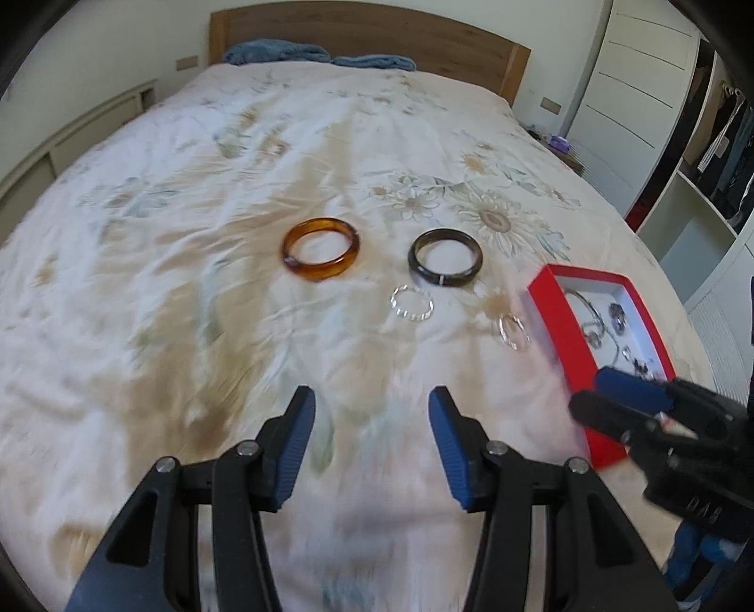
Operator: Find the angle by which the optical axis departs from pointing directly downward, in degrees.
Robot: 38°
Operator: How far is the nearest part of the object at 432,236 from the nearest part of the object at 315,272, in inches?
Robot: 2 inches
